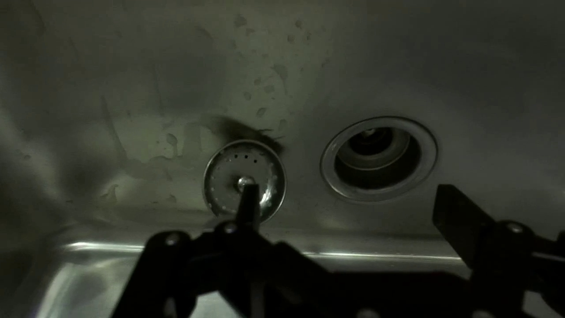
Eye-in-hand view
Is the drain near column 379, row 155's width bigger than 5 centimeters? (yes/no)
yes
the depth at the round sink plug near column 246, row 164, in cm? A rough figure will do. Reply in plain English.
The camera sees the round sink plug near column 246, row 164 at a depth of 32 centimeters.
